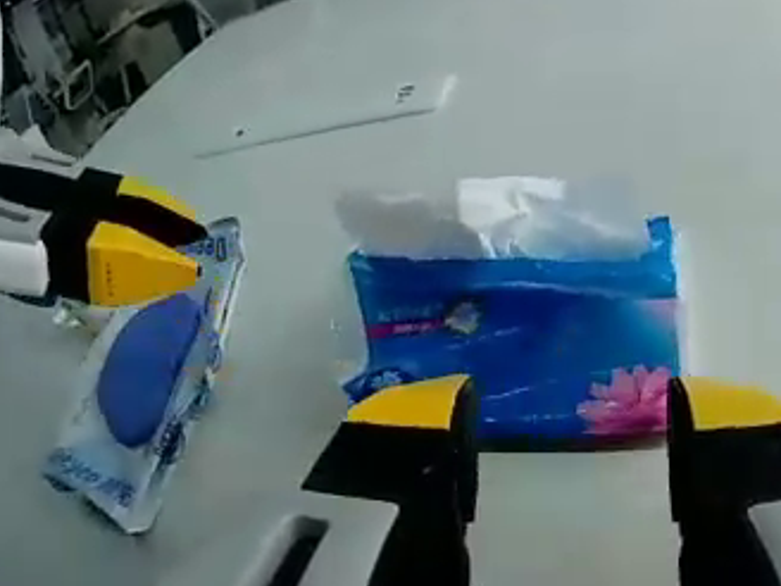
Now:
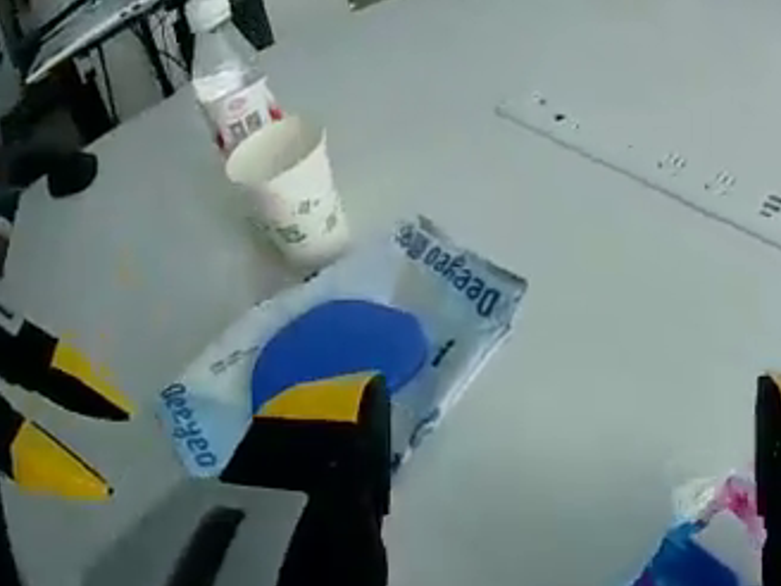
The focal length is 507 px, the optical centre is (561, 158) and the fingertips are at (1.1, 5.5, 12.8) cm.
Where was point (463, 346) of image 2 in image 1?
[216, 289]
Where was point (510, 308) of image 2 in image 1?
[235, 242]
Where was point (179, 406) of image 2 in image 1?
[69, 460]
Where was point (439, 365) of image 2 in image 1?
[207, 313]
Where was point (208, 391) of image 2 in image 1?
[77, 439]
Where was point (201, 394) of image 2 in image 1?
[73, 443]
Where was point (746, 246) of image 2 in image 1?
[391, 126]
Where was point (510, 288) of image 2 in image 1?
[228, 229]
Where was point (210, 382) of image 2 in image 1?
[77, 431]
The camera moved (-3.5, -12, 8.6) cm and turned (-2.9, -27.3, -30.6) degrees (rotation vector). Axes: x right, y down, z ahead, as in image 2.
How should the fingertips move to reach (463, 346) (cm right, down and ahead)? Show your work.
In image 1: (216, 289)
Lens distortion: too large to triangulate
Depth: about 25.3 cm
Right of the camera: about -5.3 cm
Down from the camera: about 10.0 cm
From the fingertips = (right, down, depth) - fingertips = (-5.3, 10.0, 25.3) - (1.1, 5.5, 12.8) = (-6.4, 4.5, 12.5) cm
Is that point where the fingertips would close? no
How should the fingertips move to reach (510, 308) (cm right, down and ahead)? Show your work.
In image 1: (235, 242)
Lens distortion: too large to triangulate
Depth: about 26.6 cm
Right of the camera: about -2.8 cm
Down from the camera: about 8.2 cm
From the fingertips = (right, down, depth) - fingertips = (-2.8, 8.2, 26.6) - (1.1, 5.5, 12.8) = (-3.9, 2.7, 13.8) cm
Is that point where the fingertips would close? no
